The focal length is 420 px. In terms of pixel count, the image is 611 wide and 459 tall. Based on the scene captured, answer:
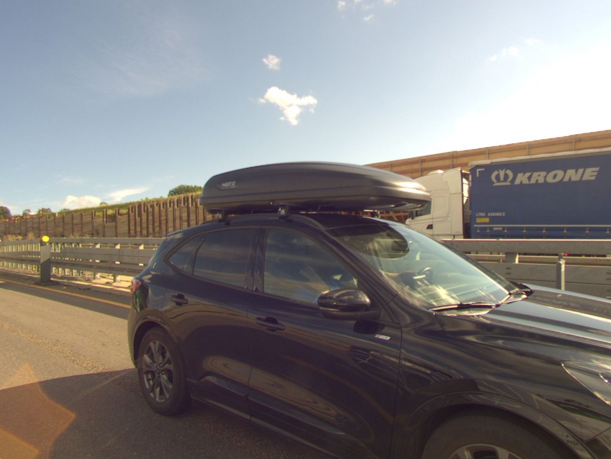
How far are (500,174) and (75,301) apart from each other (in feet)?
51.7

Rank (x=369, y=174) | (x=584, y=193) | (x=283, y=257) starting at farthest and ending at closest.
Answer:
(x=369, y=174) > (x=584, y=193) > (x=283, y=257)

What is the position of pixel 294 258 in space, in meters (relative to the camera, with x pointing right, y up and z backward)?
(-0.08, -0.22, -3.19)

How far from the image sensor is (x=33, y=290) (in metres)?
11.6

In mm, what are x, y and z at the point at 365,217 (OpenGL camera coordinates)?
(548, 105, -3867)

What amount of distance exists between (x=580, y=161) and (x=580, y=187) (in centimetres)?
80

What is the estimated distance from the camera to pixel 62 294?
10.6 m

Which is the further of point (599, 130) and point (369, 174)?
point (369, 174)

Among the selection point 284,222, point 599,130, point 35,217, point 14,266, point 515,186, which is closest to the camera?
point 284,222

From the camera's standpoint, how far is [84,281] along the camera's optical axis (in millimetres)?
12885

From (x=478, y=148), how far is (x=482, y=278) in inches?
779

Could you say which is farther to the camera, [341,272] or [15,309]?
[15,309]

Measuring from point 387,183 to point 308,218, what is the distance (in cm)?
2196

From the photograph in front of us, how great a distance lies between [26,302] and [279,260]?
347 inches

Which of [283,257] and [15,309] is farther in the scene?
[15,309]

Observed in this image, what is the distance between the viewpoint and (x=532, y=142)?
19.6 metres

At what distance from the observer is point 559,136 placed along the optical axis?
62.2ft

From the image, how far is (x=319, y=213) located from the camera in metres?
3.40

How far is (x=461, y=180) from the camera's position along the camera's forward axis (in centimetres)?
1612

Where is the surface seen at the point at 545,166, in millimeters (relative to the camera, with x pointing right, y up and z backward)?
(8006, 2057, -14141)

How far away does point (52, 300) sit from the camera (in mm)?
9816

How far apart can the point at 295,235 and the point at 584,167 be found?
14069 millimetres

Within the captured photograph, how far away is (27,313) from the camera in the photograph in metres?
8.05
